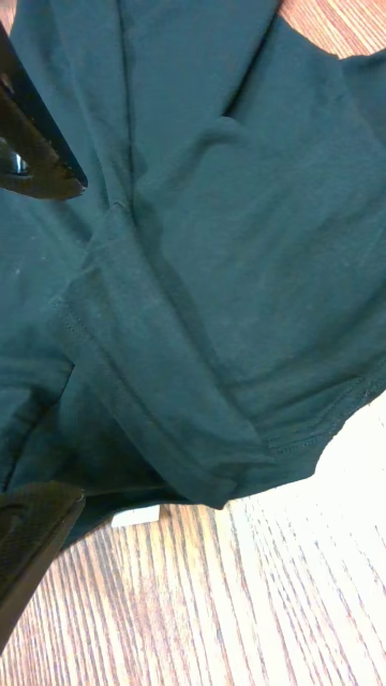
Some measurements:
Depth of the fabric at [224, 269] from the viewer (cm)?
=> 22.5 cm.
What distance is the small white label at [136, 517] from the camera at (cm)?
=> 18.7 cm.
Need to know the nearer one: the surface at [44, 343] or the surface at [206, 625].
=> The surface at [206, 625].
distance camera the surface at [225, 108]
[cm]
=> 27.0 cm.
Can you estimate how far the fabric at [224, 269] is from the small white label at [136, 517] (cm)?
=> 15.5 cm.
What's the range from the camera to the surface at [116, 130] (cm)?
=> 27.1 cm.
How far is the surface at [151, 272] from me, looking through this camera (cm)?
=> 22.8 cm.
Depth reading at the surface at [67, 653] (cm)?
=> 17.1 cm.
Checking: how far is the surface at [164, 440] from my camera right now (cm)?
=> 19.5 cm.
